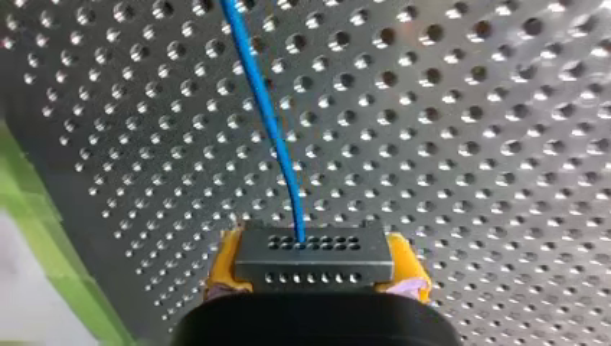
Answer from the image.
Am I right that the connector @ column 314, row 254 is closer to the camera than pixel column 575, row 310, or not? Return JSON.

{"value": true}

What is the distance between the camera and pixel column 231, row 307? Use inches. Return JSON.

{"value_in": 3.3}

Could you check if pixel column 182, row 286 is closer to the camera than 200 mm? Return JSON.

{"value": false}

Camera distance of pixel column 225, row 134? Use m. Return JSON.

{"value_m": 0.241}

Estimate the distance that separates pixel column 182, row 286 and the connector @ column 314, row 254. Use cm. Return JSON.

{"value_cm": 25.6}

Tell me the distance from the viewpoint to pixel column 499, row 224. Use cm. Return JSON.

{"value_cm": 25.3}

